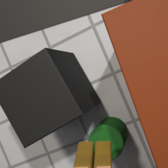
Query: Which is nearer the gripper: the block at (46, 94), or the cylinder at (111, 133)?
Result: cylinder
